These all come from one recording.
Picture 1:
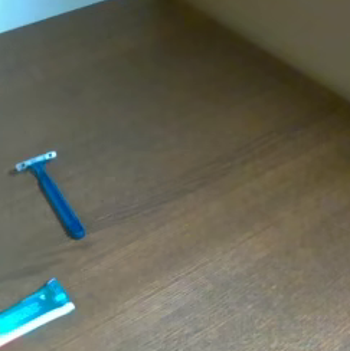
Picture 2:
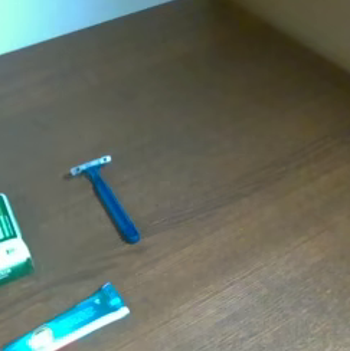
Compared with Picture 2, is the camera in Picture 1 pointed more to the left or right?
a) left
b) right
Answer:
b) right
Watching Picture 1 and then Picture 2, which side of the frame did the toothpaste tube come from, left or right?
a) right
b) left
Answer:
b) left
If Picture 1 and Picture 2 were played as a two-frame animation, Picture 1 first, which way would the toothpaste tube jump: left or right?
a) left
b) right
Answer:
b) right
